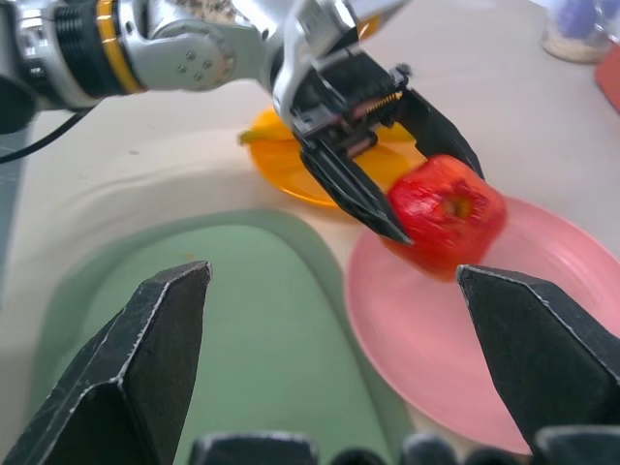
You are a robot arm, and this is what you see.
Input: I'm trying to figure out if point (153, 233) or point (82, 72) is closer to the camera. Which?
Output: Point (82, 72)
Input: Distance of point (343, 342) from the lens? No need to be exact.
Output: Approx. 25 cm
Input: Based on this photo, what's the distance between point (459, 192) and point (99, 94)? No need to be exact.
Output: Approx. 23 cm
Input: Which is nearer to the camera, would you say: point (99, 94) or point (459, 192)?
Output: Point (459, 192)
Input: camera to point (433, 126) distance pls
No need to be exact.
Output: Approx. 23 cm
